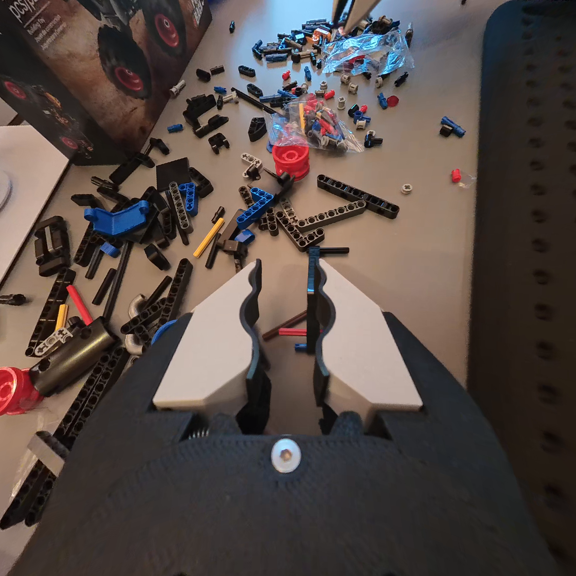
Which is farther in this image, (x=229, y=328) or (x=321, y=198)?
(x=321, y=198)

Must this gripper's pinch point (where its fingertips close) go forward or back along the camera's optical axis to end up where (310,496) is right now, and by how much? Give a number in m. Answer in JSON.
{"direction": "back", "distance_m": 0.108}

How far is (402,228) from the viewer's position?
18.4 cm

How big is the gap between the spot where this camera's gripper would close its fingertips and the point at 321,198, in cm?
8.4

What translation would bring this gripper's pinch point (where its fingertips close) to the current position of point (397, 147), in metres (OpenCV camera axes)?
(0.096, -0.108, 0.061)

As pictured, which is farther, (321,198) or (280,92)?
(280,92)

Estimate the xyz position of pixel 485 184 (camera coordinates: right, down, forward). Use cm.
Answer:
(14.6, -7.6, 17.9)

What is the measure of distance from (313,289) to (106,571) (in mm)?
114

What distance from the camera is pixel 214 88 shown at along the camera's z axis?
267 millimetres

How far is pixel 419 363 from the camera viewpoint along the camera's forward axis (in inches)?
2.87

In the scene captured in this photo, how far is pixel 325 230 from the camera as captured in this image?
0.191 m

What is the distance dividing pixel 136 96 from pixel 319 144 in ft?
0.614

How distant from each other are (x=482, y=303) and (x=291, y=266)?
0.125 meters

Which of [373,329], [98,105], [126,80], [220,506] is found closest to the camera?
[220,506]

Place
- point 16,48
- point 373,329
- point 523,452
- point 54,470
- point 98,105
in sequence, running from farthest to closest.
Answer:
1. point 98,105
2. point 16,48
3. point 54,470
4. point 523,452
5. point 373,329

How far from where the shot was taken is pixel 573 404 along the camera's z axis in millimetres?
117

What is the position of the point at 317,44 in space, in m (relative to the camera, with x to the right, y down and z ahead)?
(0.034, -0.278, 0.276)

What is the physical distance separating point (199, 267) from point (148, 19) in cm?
25.6

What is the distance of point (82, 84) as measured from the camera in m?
0.191

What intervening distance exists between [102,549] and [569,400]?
185 millimetres

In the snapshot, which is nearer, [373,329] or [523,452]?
[373,329]

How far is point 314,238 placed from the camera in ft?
0.602

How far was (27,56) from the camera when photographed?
164 mm

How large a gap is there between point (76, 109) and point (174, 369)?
0.252m

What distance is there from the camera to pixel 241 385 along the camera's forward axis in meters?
0.069

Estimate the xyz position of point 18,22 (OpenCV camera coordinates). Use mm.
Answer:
(-169, -166, 151)

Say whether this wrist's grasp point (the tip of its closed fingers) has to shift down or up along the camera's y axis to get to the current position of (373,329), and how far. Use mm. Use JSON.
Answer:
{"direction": "down", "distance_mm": 30}
